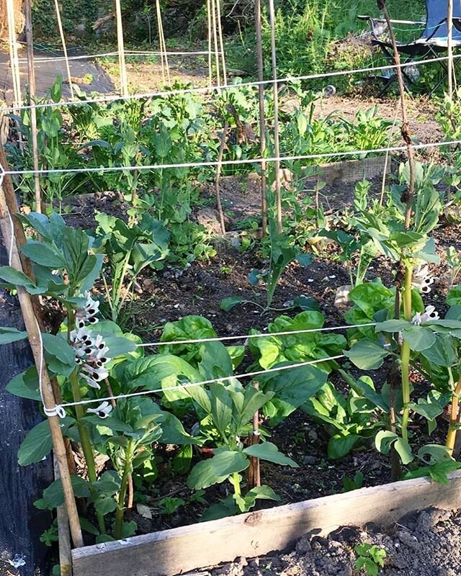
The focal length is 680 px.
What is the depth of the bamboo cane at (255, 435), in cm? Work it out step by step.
Endpoints: (254, 382), (254, 486)
Actual size ≈ 27.5 cm
Size in pixels = 486 - 382 = 104 px
Distance from the camera = focal length · actual size / size in pixels = 680 · 27.5 / 104 = 179.8 cm
